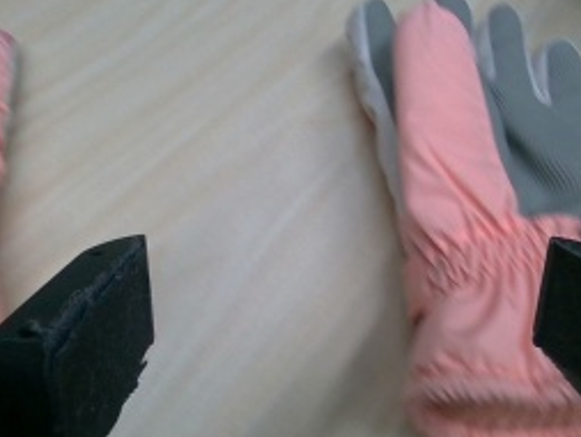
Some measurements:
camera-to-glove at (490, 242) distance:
164 mm
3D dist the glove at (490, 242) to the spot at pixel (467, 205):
15 mm
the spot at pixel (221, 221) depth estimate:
211 mm
